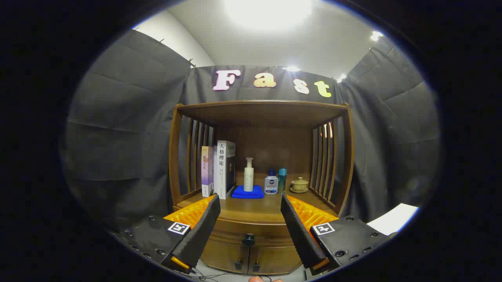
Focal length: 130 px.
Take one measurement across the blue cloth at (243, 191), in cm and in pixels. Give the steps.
Physical size ~ 12.1 cm
Edges: (233, 191), (262, 191)
Size in the image = 262 - 233 = 29 px
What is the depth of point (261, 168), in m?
0.654
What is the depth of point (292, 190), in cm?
56.1
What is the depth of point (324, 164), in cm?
46.2
